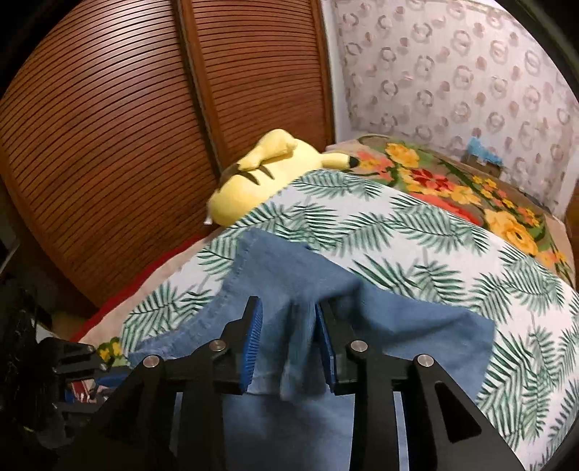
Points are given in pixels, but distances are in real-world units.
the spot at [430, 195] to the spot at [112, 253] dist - 119.8 cm
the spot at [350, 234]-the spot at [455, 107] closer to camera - the spot at [350, 234]
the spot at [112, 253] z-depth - 58.0 cm
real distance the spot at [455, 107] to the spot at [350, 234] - 166.9 cm
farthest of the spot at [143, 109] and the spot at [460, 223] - the spot at [143, 109]
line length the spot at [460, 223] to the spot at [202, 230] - 83.6 cm
